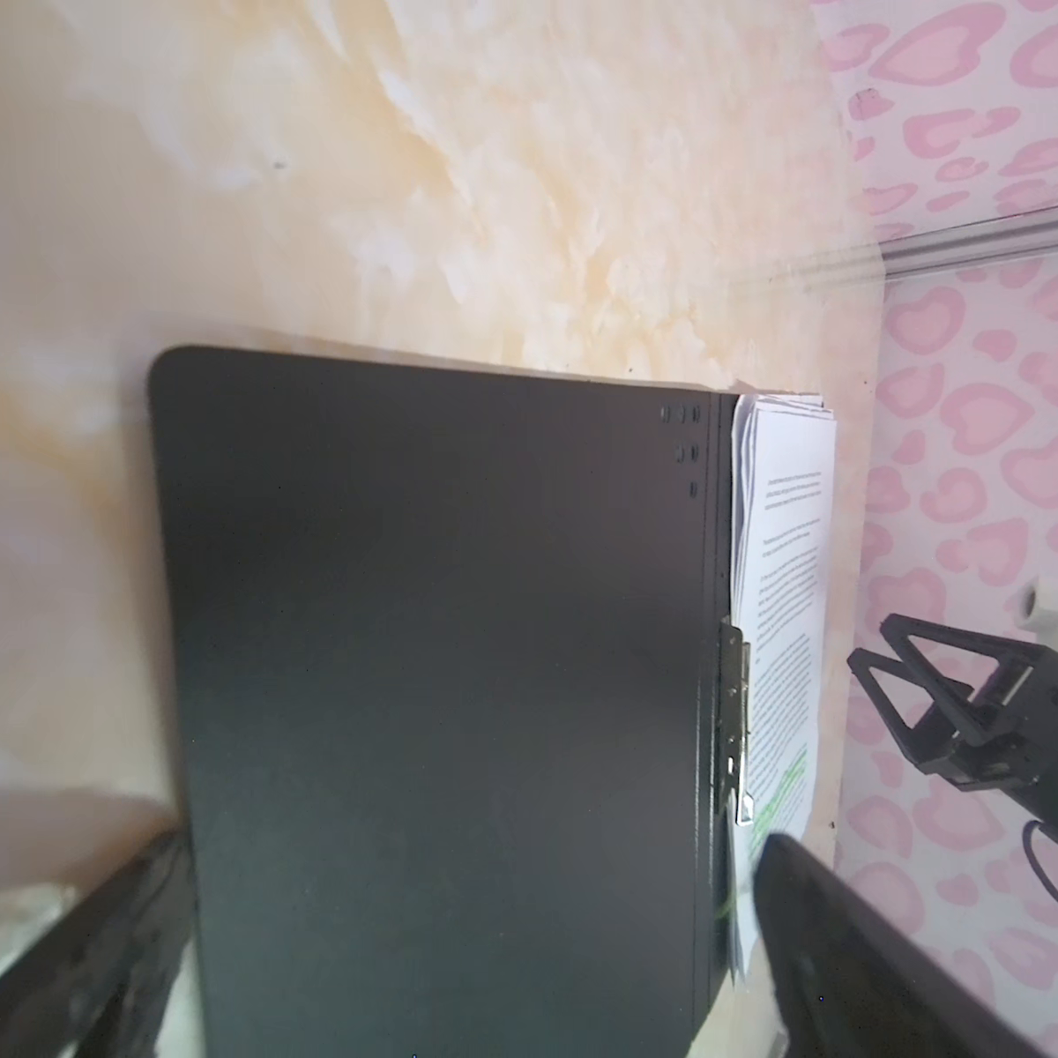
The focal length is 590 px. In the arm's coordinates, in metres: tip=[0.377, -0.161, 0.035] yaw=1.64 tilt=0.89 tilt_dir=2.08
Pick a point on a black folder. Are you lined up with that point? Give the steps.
Black folder: pixel (450, 545)
Going straight down, the gripper lands at: (335, 790)
Gap right in the picture: about 0.033 m
Gap up in the picture: about 0.042 m
Picture right, in the arm's axes = (cos(yaw), sin(yaw)) = (cos(1.64), sin(1.64)) = (-0.069, 0.998)
Picture up, in the arm's axes = (-sin(yaw), cos(yaw)) = (-0.998, -0.069)
Move = gap right * picture right + gap up * picture up = 0.033 * (-0.069, 0.998) + 0.042 * (-0.998, -0.069) = (-0.044, 0.030) m
Goal = tip + move = (0.377, -0.161) + (-0.044, 0.030) = (0.333, -0.131) m
Length of the move = sqrt((-0.044)^2 + 0.030^2) = 0.053 m
Lined up (within 0.02 m)? 0.053 >= 0.02, so no
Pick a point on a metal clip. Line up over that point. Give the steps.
Metal clip: pixel (732, 644)
Going straight down, the gripper lands at: (335, 790)
Gap right in the picture: about 0.244 m
Gap up in the picture: about -0.031 m (measured in the arm's xy plane; from this camera angle, the point appears above the landing spot)
Picture right, in the arm's axes = (cos(yaw), sin(yaw)) = (cos(1.64), sin(1.64)) = (-0.069, 0.998)
Picture up, in the arm's axes = (-sin(yaw), cos(yaw)) = (-0.998, -0.069)
Move = gap right * picture right + gap up * picture up = 0.244 * (-0.069, 0.998) + (-0.031) * (-0.998, -0.069) = (0.014, 0.246) m
Goal = tip + move = (0.377, -0.161) + (0.014, 0.246) = (0.391, 0.085) m
Length of the move = sqrt(0.014^2 + 0.246^2) = 0.246 m
Lined up before the move (within 0.02 m)? 0.246 >= 0.02, so no
